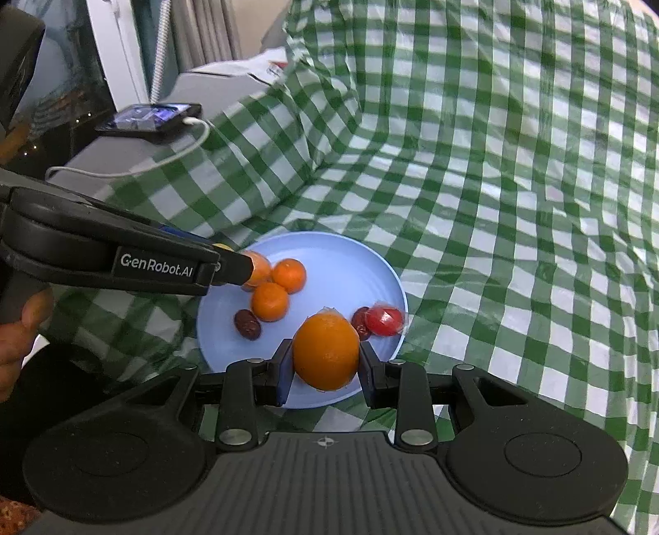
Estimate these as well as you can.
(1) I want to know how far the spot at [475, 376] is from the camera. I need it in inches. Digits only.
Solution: 3.2
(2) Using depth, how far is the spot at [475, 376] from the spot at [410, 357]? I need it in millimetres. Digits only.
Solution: 195
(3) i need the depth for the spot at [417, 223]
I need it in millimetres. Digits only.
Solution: 385
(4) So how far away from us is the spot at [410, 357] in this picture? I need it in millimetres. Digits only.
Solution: 269
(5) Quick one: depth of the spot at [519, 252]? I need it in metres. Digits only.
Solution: 0.340
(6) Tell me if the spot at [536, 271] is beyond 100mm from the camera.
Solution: Yes
